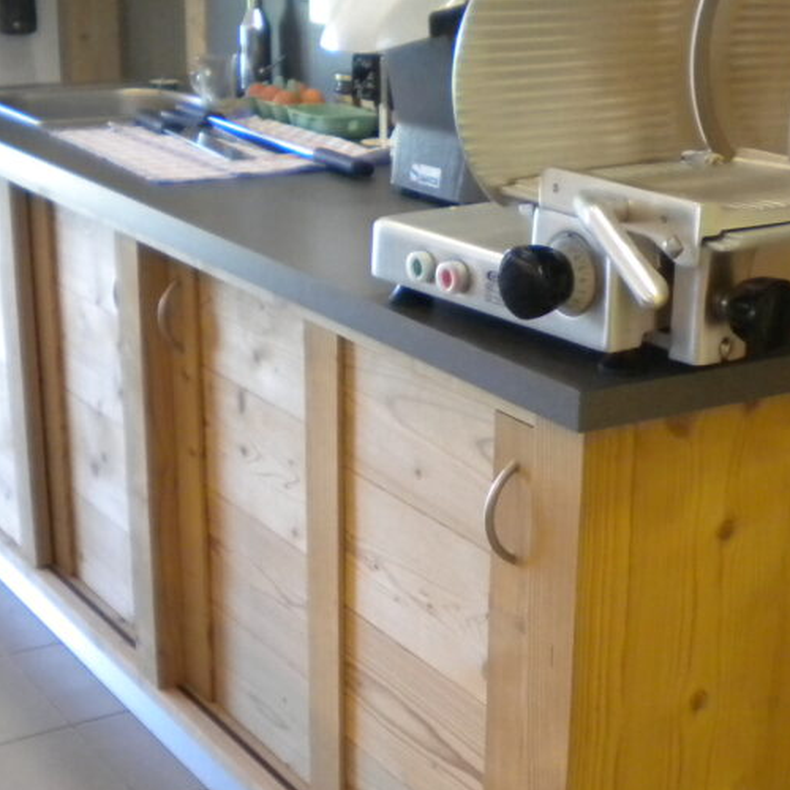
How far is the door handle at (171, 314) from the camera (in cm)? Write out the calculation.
Edges: (175, 277), (177, 351)
Actual size ≈ 10.5 cm
Size in pixels = √((177 - 175)² + (351 - 277)²) = 74 px
Focal length ≈ 1630 px
Depth = focal length · actual size / size in pixels = 1630 · 10.5 / 74 = 231.3 cm
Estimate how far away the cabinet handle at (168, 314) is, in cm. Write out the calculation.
Edges: (174, 277), (176, 352)
Actual size ≈ 10.5 cm
Size in pixels = √((176 - 174)² + (352 - 277)²) = 75 px
Depth = focal length · actual size / size in pixels = 1630 · 10.5 / 75 = 228.2 cm
